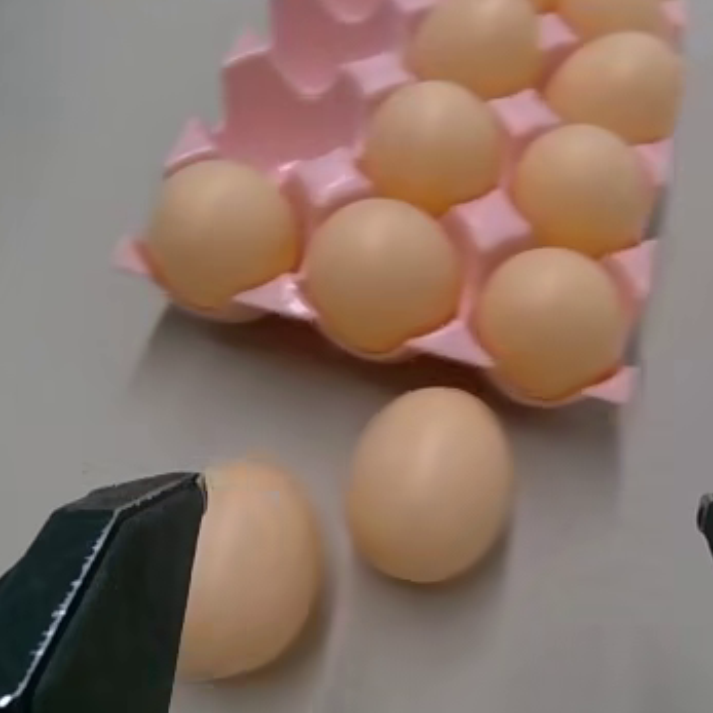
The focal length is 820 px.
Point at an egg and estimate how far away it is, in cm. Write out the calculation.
Location: (432, 463)
Edge pixels: (429, 389), (429, 582)
Apparent span = 582 - 389 = 193 px
True span ≈ 4.6 cm
Distance from the camera = focal length · true span / apparent span = 820 · 4.6 / 193 = 19.5 cm
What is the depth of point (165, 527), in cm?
8.5
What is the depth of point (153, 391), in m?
0.221
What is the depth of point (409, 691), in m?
0.180
